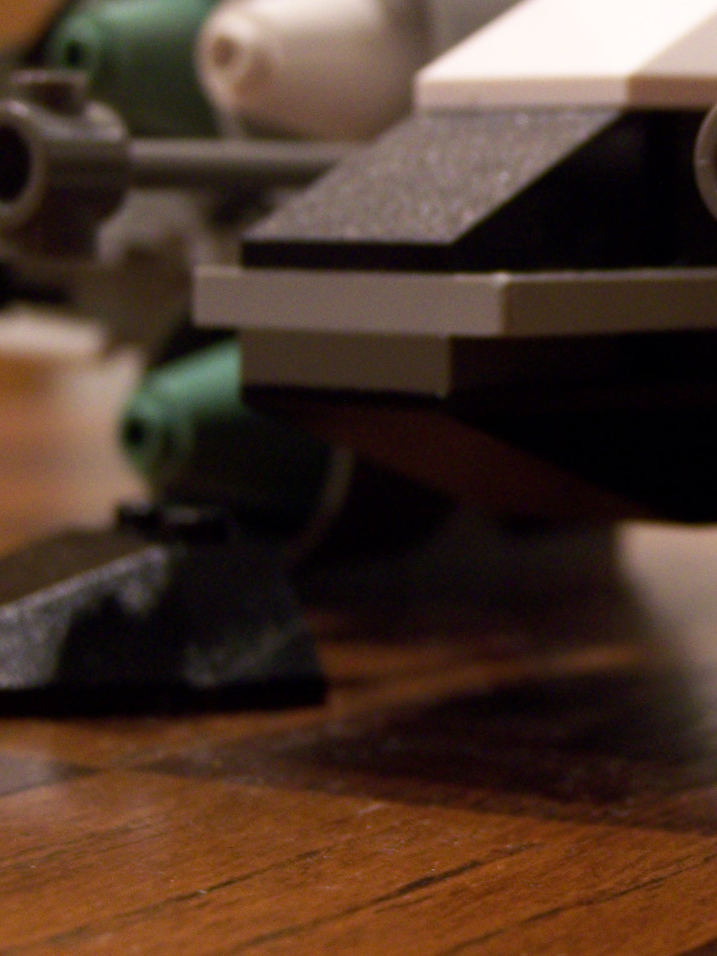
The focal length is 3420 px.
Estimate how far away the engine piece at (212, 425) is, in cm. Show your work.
Opposite edges: (154, 369), (298, 530)
True size: about 1.7 cm
Apparent size = sqrt((298 - 154)^2 + (530 - 369)^2) = 216 px
Depth = focal length * true size / apparent size = 3420 * 1.7 / 216 = 26.9 cm
